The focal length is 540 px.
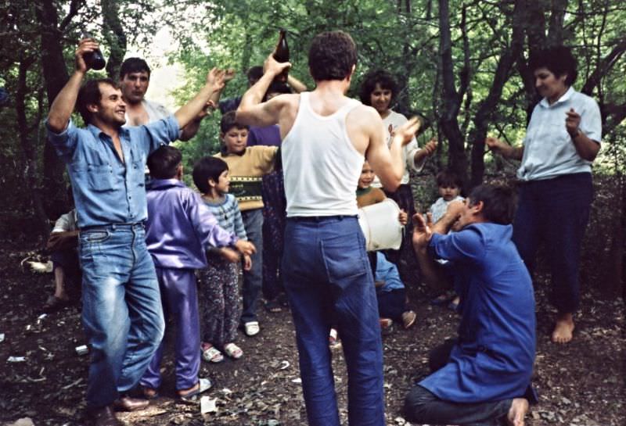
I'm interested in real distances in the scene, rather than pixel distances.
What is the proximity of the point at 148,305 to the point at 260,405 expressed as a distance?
1057 millimetres

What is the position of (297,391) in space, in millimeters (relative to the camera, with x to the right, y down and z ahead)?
(-111, 1299, 3895)

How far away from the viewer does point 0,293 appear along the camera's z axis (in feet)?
20.0

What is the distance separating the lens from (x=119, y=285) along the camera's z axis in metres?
3.27

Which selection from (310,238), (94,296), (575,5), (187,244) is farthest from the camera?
(575,5)

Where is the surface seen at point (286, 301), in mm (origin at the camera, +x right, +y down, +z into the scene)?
(-266, 870, 5285)

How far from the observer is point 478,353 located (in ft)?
10.9

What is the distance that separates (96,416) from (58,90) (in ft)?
15.8

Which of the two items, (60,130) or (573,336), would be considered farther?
(573,336)

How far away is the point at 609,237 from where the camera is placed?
5.39m

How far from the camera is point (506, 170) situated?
8.90m

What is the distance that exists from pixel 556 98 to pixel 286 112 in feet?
8.45

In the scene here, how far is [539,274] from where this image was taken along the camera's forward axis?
5.47 m

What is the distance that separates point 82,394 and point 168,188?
65.3 inches

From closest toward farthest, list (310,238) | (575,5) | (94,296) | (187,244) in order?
1. (310,238)
2. (94,296)
3. (187,244)
4. (575,5)

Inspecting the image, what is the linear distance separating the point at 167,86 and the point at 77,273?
45.4 ft

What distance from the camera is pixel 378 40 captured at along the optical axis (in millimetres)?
5402

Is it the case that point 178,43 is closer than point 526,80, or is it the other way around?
point 526,80

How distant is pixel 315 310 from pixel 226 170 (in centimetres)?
177

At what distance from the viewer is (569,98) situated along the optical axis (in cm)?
414

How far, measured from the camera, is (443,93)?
5.66 metres

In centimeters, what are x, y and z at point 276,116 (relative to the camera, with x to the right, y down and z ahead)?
(-19, -50, 279)
